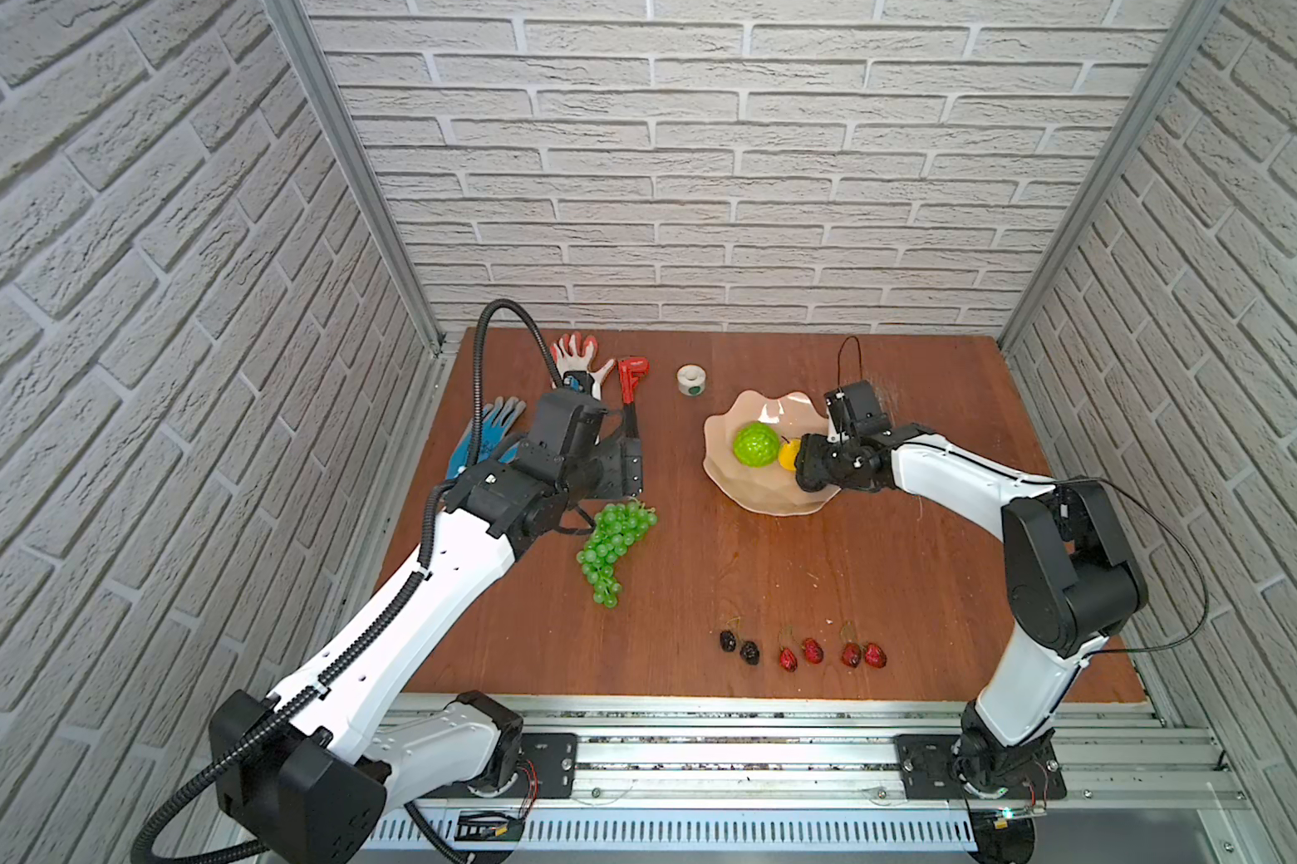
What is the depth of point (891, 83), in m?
0.896
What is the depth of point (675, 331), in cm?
125.7
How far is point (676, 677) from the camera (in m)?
0.829
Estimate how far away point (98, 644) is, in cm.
55.7
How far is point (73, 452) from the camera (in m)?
0.528
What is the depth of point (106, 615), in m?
0.563
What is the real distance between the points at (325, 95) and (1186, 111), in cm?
122.6
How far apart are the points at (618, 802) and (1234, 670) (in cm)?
78.3
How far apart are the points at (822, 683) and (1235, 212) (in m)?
0.808
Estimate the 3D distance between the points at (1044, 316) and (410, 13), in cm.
118.8
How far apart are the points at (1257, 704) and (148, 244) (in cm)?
133.4
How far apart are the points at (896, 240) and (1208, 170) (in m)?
0.442
